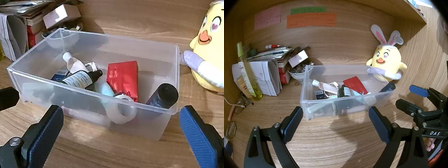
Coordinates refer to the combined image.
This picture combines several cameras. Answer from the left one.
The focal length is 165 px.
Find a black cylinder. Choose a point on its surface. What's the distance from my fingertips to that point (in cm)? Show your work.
Where the fingertips would meet: at (121, 109), depth ≈ 12.9 cm
Black cylinder: at (163, 95), depth ≈ 16.9 cm
Ahead = object depth − fingertip depth = 16.9 − 12.9 = 4.0 cm
Right of the fingertips ≈ 4.5 cm
Down from the fingertips ≈ -0.3 cm
Total distance = √(ahead² + right² + down²) = √(4.0² + 4.5² + (-0.3)²) = 6.0 cm
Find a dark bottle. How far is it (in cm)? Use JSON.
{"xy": [81, 79], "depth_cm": 24.2}
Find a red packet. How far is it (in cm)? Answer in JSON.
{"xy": [122, 78], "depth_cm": 28.8}
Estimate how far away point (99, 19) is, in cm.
42.5
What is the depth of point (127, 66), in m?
0.305
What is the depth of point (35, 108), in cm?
26.0
